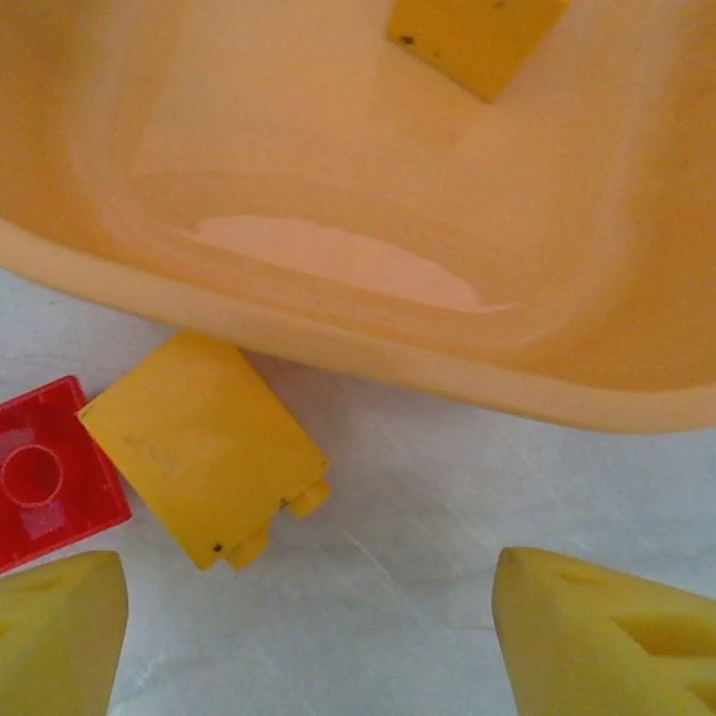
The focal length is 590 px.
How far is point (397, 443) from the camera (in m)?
0.142
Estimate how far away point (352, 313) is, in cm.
14.2
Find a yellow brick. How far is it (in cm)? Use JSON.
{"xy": [205, 448], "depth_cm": 11.0}
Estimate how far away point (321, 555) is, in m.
0.140
